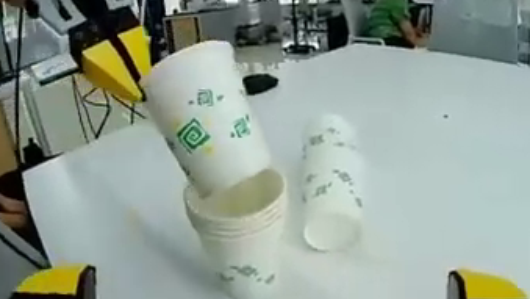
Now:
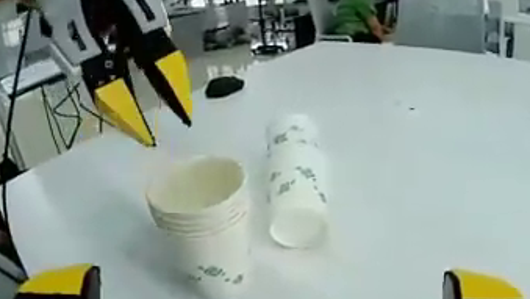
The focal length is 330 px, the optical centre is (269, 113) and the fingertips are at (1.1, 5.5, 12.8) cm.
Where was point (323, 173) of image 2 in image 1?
[359, 177]
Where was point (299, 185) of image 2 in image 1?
[335, 188]
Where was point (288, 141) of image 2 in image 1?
[325, 143]
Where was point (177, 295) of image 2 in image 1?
[205, 292]
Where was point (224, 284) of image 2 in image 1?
[255, 283]
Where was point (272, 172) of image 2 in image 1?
[309, 174]
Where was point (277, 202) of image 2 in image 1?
[312, 204]
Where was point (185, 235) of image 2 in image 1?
[214, 234]
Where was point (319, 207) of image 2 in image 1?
[355, 212]
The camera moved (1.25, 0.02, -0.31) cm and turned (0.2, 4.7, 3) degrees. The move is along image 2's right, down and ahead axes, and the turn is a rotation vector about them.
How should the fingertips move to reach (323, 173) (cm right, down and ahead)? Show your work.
In image 1: (359, 177)
Lens distortion: too large to triangulate
Estimated depth ≈ 32.1 cm
Right of the camera ≈ 5.4 cm
Down from the camera ≈ 5.9 cm
Offset = (right, down, depth) − fingertips = (5.4, 5.9, 32.1) − (1.1, 5.5, 12.8) = (4.3, 0.4, 19.3) cm
Between the fingers? no
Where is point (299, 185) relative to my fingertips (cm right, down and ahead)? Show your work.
In image 1: (335, 188)
Lens distortion: too large to triangulate
Estimated depth ≈ 29.4 cm
Right of the camera = (x − centre x) × depth ÷ focal length = (299 − 269) × 29.4 ÷ 330 = 2.7 cm
Down from the camera = (y − centre y) × depth ÷ focal length = (185 − 113) × 29.4 ÷ 330 = 6.4 cm
Offset = (right, down, depth) − fingertips = (2.7, 6.4, 29.4) − (1.1, 5.5, 12.8) = (1.6, 0.9, 16.6) cm
Between the fingers? no
